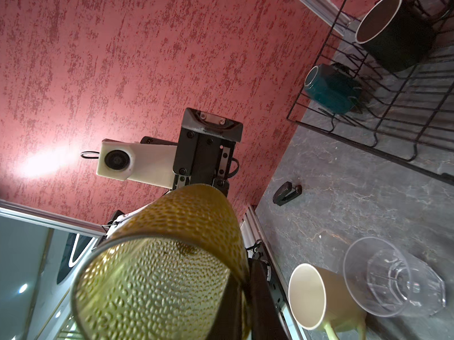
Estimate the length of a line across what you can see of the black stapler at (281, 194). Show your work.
Real span ~ 9.7 cm
Opposite edges: (272, 200), (299, 185)
Span in pixels = sqrt((299 - 272)**2 + (200 - 185)**2) = 31 px
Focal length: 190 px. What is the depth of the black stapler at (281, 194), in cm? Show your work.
Distance from the camera = focal length * real span / span in pixels = 190 * 9.7 / 31 = 59.5 cm
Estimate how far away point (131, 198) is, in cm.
74.2
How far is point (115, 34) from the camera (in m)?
0.572
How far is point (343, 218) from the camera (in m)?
0.407
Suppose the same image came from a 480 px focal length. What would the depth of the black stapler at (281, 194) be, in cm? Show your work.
Distance from the camera = focal length * real span / span in pixels = 480 * 9.7 / 31 = 150.2 cm
